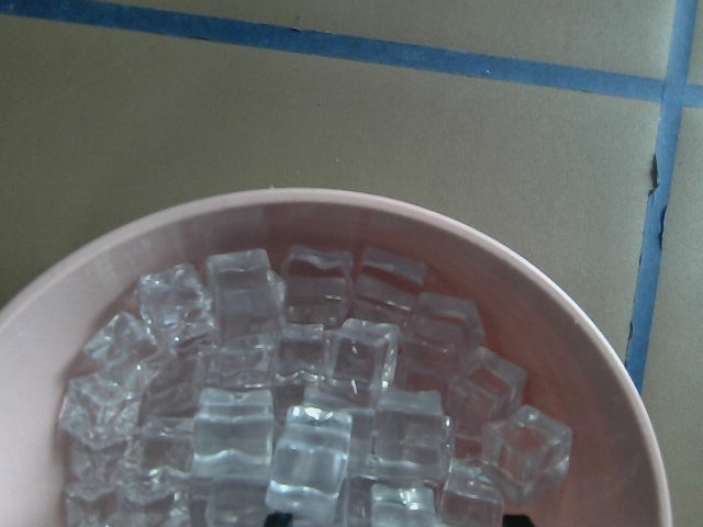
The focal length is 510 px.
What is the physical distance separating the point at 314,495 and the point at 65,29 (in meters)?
0.210

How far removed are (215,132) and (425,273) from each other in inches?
4.42

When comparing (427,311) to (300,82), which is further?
(300,82)

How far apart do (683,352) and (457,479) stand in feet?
0.465

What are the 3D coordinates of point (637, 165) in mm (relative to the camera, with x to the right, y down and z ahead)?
(131, -45, 234)

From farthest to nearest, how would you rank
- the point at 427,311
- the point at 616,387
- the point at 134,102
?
1. the point at 134,102
2. the point at 427,311
3. the point at 616,387

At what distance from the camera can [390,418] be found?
0.568 feet

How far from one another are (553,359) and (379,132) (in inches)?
4.74

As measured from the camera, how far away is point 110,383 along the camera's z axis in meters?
0.170

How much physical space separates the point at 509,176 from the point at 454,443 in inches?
4.72

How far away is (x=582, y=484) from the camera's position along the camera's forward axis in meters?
0.166

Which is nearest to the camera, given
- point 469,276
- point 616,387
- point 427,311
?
point 616,387

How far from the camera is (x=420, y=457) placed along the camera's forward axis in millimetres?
175

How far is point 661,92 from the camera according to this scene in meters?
0.232

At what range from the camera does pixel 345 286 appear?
0.582 ft

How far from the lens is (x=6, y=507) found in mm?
156

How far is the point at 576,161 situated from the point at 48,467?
243mm

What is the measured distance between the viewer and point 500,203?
0.230 m

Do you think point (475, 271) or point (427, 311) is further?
point (427, 311)

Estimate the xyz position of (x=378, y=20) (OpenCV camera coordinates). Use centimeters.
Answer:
(1.1, -10.5, 22.0)

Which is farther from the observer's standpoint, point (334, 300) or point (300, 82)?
point (300, 82)

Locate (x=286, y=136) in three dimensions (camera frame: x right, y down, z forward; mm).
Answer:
(-29, -55, 221)

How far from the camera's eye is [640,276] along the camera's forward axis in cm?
23.8
